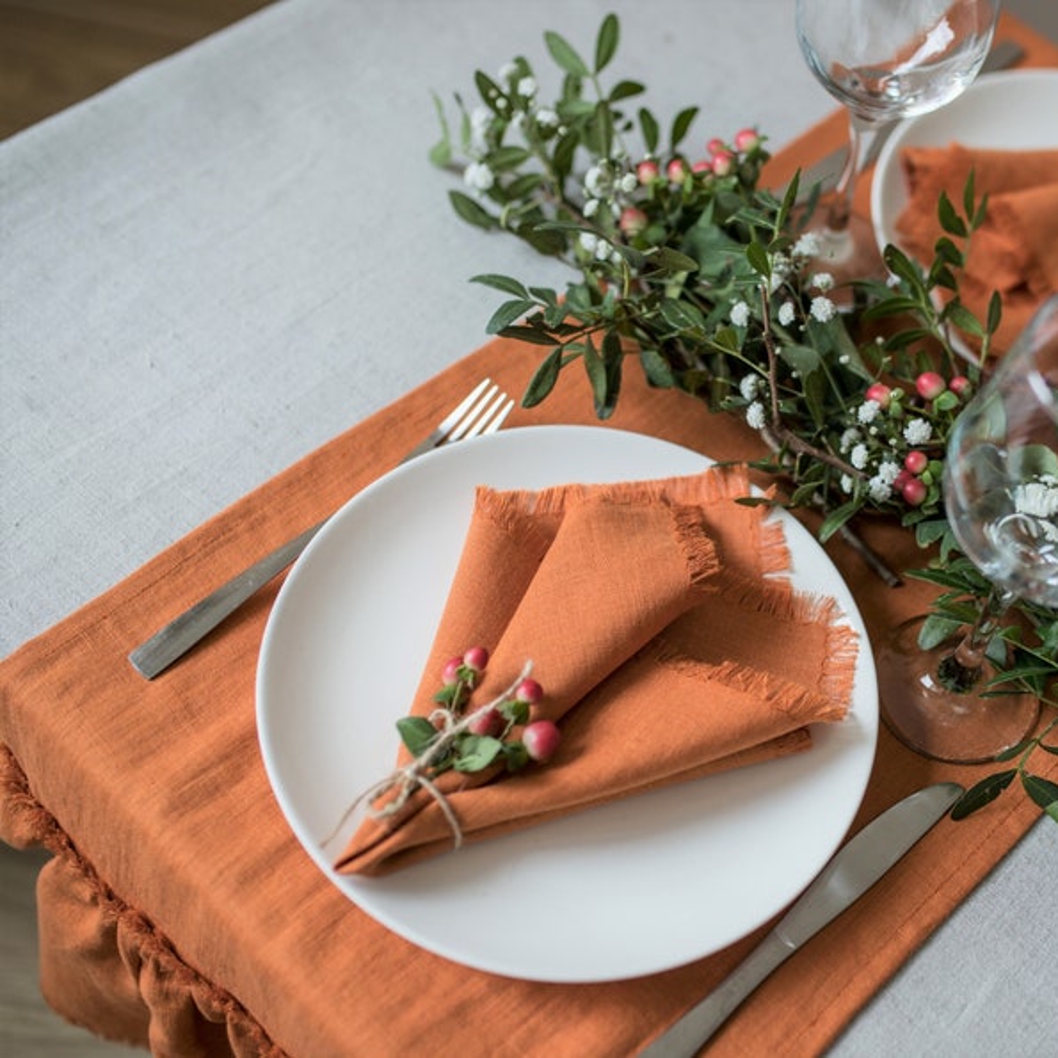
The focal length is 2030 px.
Prompt: Looking at the folded napkin at (621, 653), how wide is it?
(a) 19.4 cm
(b) 13.1 cm
Response: b

Prompt: Report the longest visible dimension of the folded napkin at (621, 653).
(a) 13.0 cm
(b) 22.1 cm
Response: b

Prompt: What's the actual width across the white dinner plate at (577, 859)?
(a) 23.4 cm
(b) 35.0 cm
Response: a

Prompt: Actual length of the silver fork at (267, 568), please.
(a) 40.7 cm
(b) 19.4 cm
Response: b

